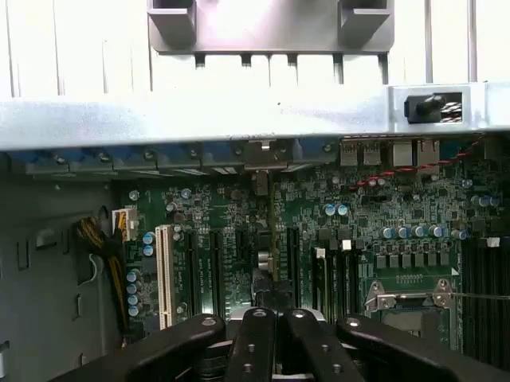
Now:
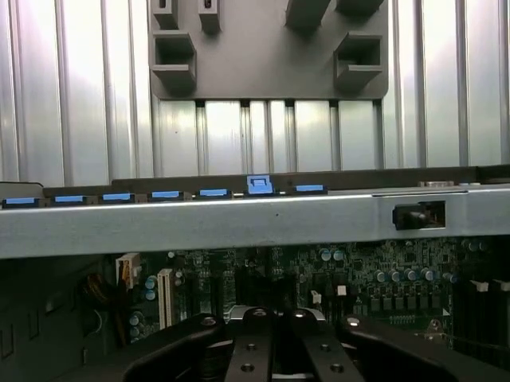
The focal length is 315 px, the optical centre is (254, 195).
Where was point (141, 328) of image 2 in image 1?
[139, 286]
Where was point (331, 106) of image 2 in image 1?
[335, 61]
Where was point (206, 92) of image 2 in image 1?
[206, 44]
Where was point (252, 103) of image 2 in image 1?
[253, 57]
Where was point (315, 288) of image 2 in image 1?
[318, 244]
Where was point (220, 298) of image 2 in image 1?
[220, 254]
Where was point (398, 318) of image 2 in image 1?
[404, 278]
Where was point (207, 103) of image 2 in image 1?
[207, 57]
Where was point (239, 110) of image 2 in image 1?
[240, 65]
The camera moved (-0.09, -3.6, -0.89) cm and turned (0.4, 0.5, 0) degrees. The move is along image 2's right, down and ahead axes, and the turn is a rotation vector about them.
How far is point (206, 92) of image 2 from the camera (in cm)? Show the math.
In image 1: (206, 44)
Lens distortion: small
Corrected for the turn = (206, 44) rotated by (-0.4, -0.5, 0) degrees = (203, 46)
Shift in y = 46 - 92 = -46 px
Pixels from centre = 46 - 195 = -149 px
Depth = (focal length * move down - pixels from centre * move ahead) / shift = (315 * (-3.6) - (-149) * (-0.89)) / (-46) = (-1134 - 132.61) / (-46) = -1266.61 / (-46) = 27.5 cm
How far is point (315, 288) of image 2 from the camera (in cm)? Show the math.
In image 1: (318, 244)
Lens distortion: small
Corrected for the turn = (318, 244) rotated by (-0.4, -0.5, 0) degrees = (315, 246)
Shift in y = 246 - 288 = -42 px
Pixels from centre = 246 - 195 = 51 px
Depth = (focal length * move down - pixels from centre * move ahead) / shift = (315 * (-3.6) - 51 * (-0.89)) / (-42) = (-1134 - (-45.39)) / (-42) = -1088.61 / (-42) = 25.9 cm
